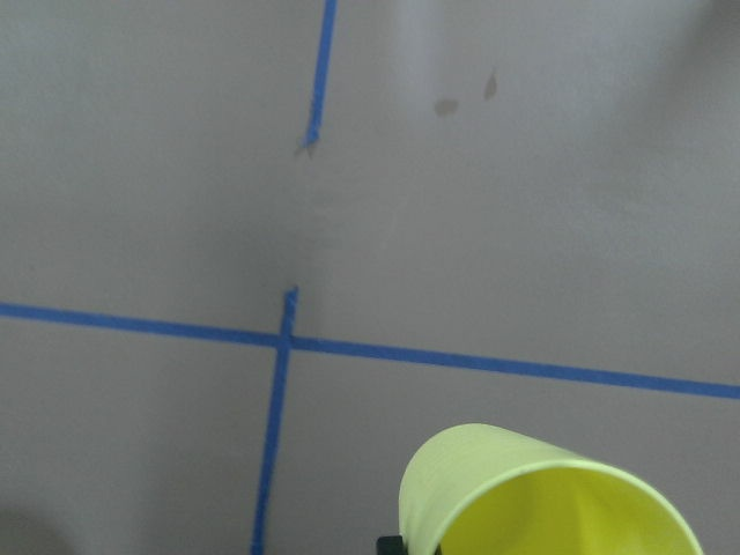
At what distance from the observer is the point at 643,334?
15.68 inches

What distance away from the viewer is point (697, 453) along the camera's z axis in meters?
0.381

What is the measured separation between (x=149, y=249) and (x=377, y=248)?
6.74 inches

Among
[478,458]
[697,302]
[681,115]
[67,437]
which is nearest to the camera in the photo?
[478,458]

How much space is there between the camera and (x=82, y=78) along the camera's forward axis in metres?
0.432

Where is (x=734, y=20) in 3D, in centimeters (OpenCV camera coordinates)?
(31.3, -22.4, 45.8)

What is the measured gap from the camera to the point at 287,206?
41.4 centimetres

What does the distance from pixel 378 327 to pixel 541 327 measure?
0.395 feet

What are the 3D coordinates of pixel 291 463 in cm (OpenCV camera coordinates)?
(-5.5, 12.7, 37.3)

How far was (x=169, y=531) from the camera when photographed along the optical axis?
36.3cm

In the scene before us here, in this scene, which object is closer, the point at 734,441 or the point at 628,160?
the point at 734,441

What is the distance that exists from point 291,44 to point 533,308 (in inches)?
11.32

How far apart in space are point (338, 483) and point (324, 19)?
36.7 cm

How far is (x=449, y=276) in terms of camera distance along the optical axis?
1.329ft

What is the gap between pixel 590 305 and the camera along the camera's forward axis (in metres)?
0.402

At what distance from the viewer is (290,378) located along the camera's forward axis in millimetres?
386

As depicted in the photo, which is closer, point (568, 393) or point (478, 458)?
point (478, 458)

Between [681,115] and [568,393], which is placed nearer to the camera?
[568,393]

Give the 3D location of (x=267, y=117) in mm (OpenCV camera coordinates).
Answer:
(-82, -130, 429)

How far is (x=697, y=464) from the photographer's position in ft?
1.244

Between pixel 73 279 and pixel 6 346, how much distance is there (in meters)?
0.066

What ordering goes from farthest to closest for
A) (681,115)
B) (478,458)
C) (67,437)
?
1. (681,115)
2. (67,437)
3. (478,458)

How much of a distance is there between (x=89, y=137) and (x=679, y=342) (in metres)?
0.477
